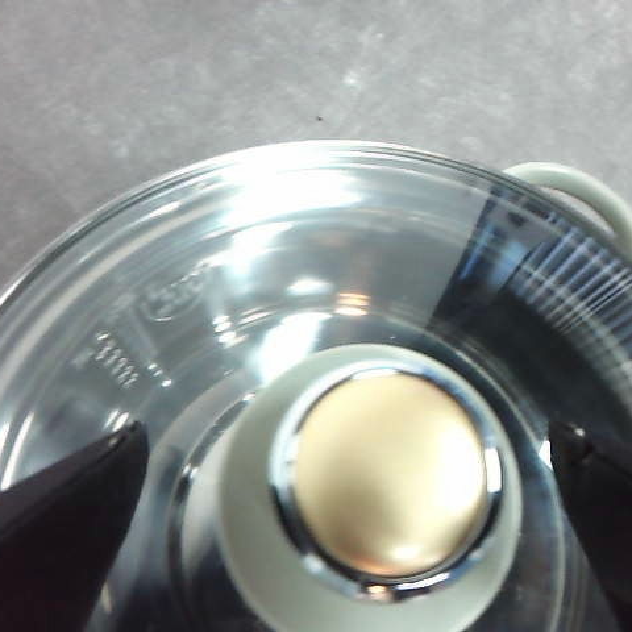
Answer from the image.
<question>How far off are the gripper fingertips from the lid? A rough figure will do. Say it as you would aloud.</question>
<answer>Four inches.</answer>
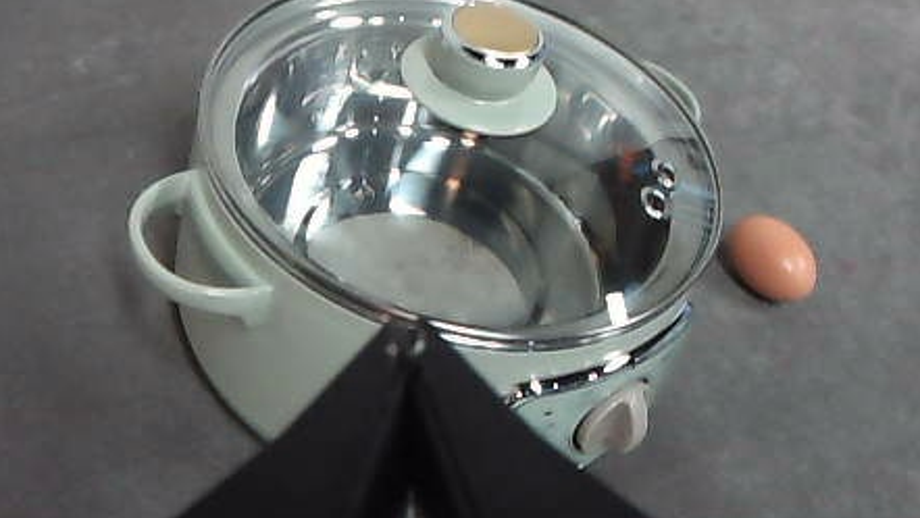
<question>How far off are the gripper fingertips from the lid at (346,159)? A rough figure will do. Say it as you would aloud.</question>
<answer>Fifteen inches.</answer>
